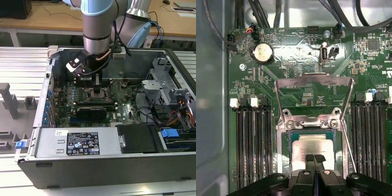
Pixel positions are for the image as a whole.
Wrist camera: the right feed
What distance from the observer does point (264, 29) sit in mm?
185

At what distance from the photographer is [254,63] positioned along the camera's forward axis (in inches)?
7.20

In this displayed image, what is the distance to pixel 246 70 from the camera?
7.19 inches

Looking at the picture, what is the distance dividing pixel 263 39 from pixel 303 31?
4.6 cm

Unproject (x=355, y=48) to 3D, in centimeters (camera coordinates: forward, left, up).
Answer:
(17.9, -6.9, 5.6)

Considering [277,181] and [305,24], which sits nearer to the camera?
[277,181]

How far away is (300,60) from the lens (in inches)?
7.11

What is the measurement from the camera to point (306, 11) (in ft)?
0.649

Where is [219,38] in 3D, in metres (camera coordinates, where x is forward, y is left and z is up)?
(0.158, 0.070, 0.057)

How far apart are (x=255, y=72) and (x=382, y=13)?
6.69 inches

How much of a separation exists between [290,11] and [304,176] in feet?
0.602

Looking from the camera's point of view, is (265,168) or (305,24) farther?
(305,24)

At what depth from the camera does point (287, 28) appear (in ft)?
0.602

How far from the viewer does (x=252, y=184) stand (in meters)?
0.096

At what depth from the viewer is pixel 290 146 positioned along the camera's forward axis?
6.69 inches

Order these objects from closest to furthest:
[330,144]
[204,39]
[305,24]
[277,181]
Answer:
[277,181], [204,39], [330,144], [305,24]
